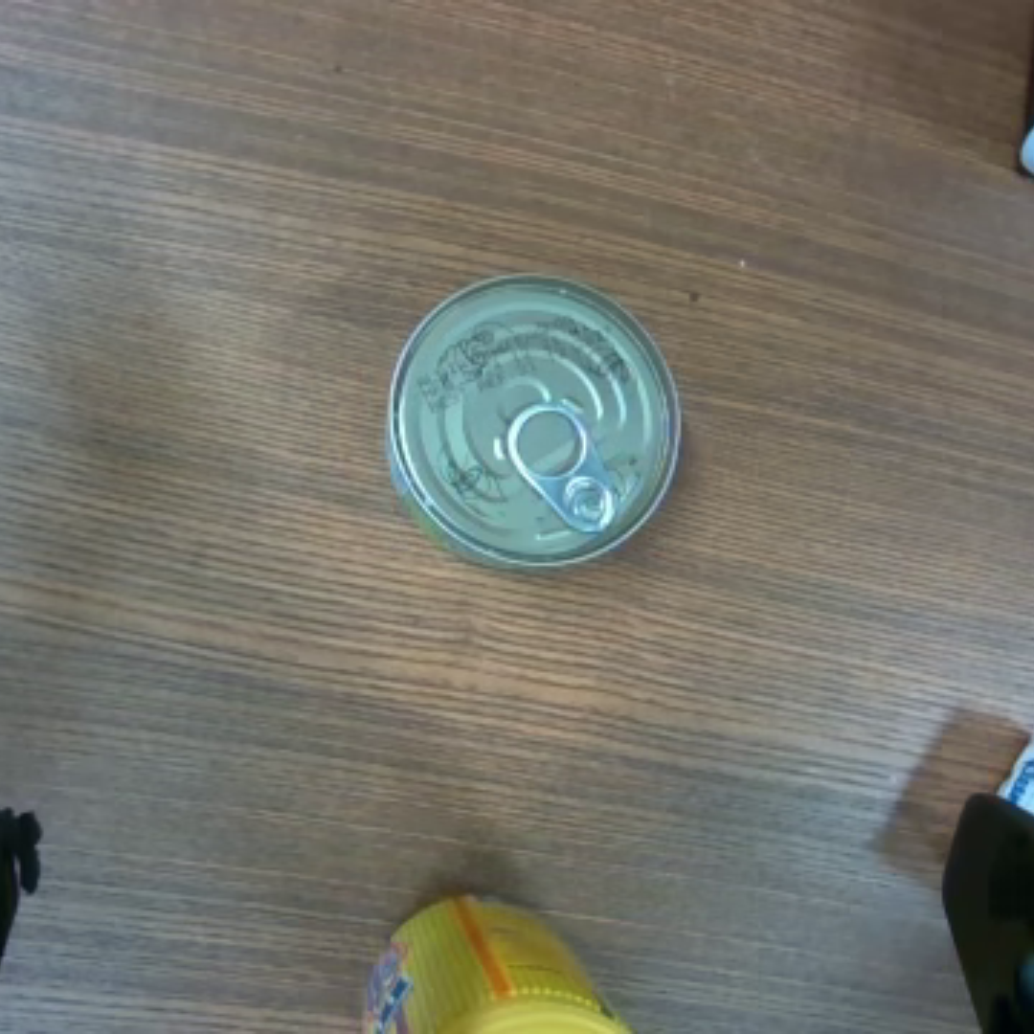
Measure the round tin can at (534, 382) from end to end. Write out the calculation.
Actual size ≈ 7.5 cm
Edges: (534, 277), (534, 567)
Size in pixels = 567 − 277 = 290 px
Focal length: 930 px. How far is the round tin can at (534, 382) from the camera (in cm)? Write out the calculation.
Distance from the camera = focal length × actual size / size in pixels = 930 × 7.5 / 290 = 24.1 cm
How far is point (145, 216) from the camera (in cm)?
25.9
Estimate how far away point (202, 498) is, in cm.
25.3
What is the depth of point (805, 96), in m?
0.298
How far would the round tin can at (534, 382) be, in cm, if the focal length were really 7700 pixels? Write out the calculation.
Distance from the camera = focal length × actual size / size in pixels = 7700 × 7.5 / 290 = 199.1 cm
